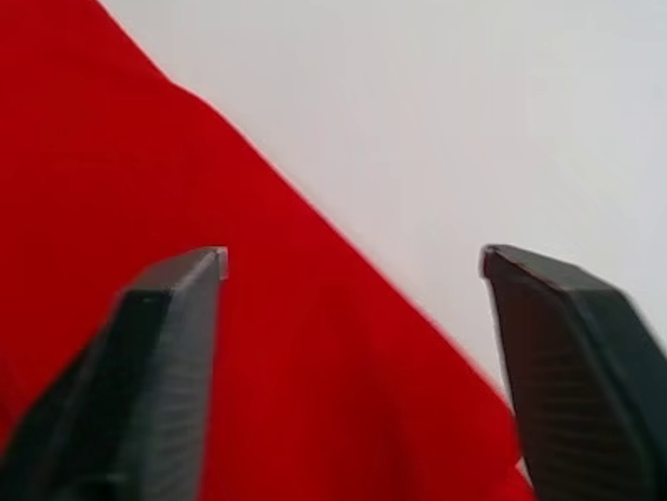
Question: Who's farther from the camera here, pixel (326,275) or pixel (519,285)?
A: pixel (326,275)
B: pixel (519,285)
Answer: A: pixel (326,275)

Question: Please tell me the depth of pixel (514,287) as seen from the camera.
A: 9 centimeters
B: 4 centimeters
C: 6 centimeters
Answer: A: 9 centimeters

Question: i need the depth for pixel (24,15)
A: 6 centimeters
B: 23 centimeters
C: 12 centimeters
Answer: B: 23 centimeters

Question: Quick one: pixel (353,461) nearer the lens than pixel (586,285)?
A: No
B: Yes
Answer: A: No

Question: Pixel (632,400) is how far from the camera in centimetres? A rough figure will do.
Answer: 6 centimeters

